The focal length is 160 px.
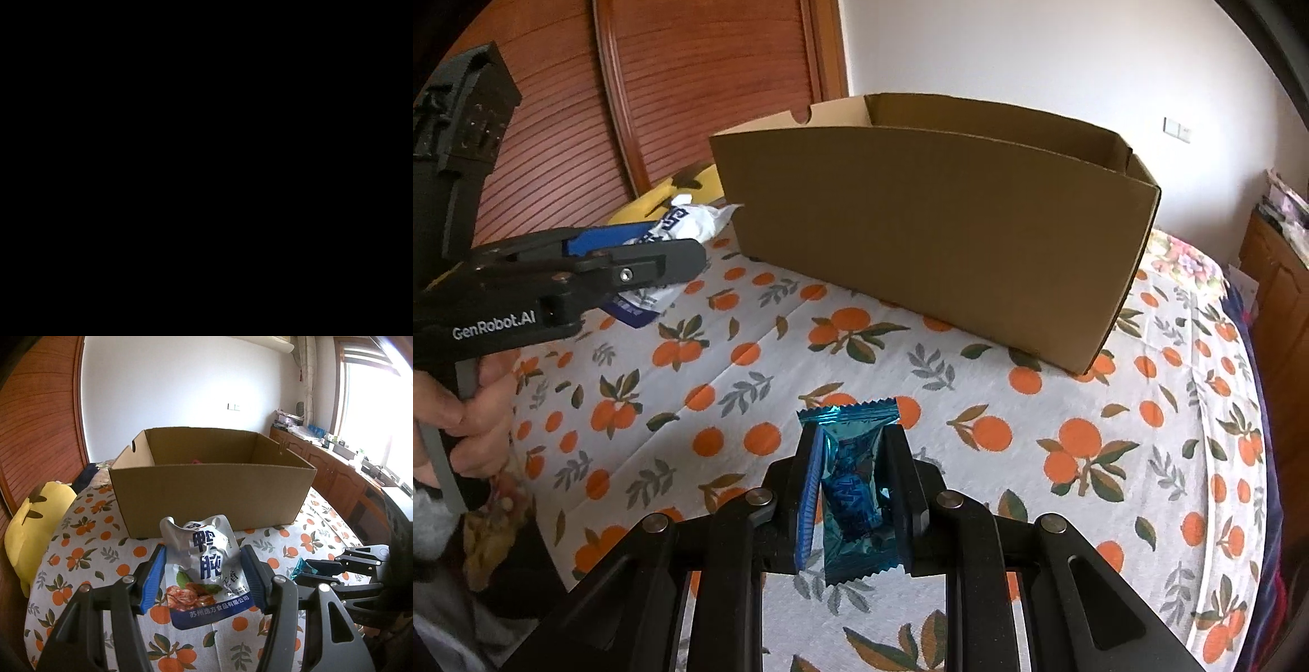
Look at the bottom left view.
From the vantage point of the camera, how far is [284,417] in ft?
5.417

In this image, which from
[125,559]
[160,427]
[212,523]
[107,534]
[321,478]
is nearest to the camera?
[212,523]

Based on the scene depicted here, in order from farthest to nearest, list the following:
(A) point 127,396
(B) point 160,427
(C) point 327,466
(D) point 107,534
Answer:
1. (A) point 127,396
2. (C) point 327,466
3. (B) point 160,427
4. (D) point 107,534

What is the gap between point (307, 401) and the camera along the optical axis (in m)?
1.353

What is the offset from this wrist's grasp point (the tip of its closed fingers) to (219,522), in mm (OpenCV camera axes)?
(12, -22, 3)

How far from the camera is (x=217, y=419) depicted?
5.849ft

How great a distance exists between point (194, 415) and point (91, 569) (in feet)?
6.401

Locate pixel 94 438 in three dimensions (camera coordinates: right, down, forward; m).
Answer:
(-1.442, -0.902, 1.550)

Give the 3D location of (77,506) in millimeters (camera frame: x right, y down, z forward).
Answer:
(-301, -4, 284)

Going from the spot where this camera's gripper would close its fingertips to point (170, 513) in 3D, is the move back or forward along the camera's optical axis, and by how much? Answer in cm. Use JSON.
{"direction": "forward", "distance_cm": 8.2}

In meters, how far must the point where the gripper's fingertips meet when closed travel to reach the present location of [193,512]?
0.094

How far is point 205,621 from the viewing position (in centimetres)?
8.2

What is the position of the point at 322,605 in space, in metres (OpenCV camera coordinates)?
(0.054, 0.045, 0.048)

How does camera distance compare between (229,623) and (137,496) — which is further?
(137,496)

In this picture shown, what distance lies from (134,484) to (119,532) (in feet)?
0.386

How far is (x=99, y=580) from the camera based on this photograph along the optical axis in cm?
16.8

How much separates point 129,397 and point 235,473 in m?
1.960

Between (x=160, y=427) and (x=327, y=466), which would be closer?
(x=160, y=427)

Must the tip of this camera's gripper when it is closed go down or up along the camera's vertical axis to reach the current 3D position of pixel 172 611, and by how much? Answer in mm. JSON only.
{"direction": "down", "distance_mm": 31}

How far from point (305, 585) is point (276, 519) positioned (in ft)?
0.475

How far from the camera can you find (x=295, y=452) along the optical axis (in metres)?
1.555

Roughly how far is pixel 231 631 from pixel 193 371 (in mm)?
2100

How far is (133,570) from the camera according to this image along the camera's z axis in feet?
0.627

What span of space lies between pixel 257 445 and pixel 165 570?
1.304ft

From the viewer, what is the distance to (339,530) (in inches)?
10.87

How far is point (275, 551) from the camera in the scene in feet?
0.769

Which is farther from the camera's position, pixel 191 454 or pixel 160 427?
pixel 191 454
